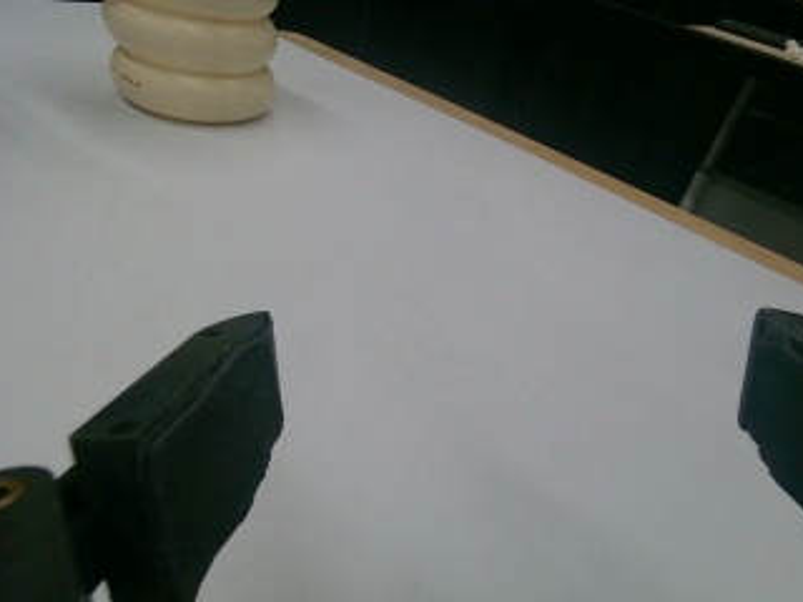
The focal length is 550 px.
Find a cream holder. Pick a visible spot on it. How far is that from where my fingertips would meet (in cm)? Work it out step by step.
Where the fingertips would meet: pixel (506, 332), depth ≈ 11.2 cm
Cream holder: pixel (191, 56), depth ≈ 33.2 cm
Forward = object depth - fingertip depth = 33.2 - 11.2 = 22.0 cm
Right of the fingertips ≈ -17.5 cm
Down from the fingertips ≈ -15.6 cm
Distance = √(forward² + right² + down²) = √(22.0² + (-17.5)² + (-15.6)²) = 32.1 cm
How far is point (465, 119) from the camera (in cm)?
56.8
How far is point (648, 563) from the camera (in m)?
0.174
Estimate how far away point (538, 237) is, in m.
0.345
